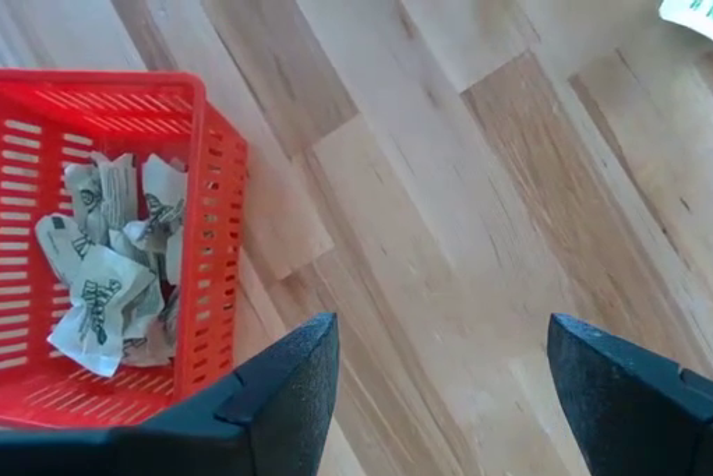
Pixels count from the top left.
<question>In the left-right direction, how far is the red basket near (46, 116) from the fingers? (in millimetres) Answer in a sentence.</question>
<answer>The left/right displacement of the red basket relative to the tool tip is 186 millimetres to the left.</answer>
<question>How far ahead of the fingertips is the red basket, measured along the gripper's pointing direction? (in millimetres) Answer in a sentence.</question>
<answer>Looking down the gripper's axis, the fingertips are behind the red basket by 133 millimetres.</answer>
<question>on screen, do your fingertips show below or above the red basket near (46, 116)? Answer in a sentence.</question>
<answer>The fingertips appear below the red basket near (46, 116) in the image.</answer>
